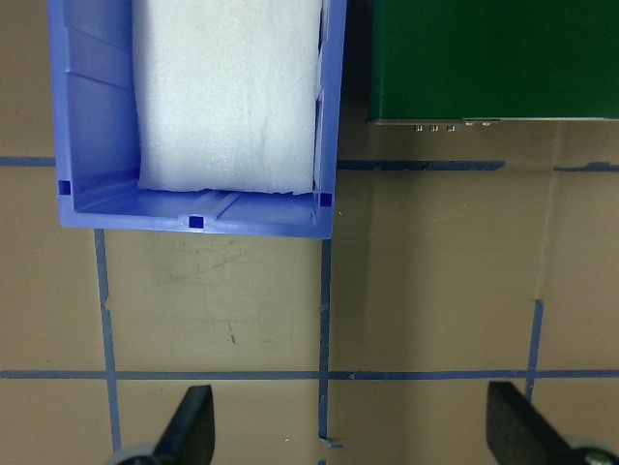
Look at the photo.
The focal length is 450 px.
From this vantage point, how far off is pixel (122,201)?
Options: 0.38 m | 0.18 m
0.38 m
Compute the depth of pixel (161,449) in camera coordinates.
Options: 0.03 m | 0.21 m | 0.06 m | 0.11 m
0.11 m
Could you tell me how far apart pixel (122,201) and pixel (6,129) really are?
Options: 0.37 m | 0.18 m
0.18 m
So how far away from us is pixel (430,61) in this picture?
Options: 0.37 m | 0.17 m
0.37 m
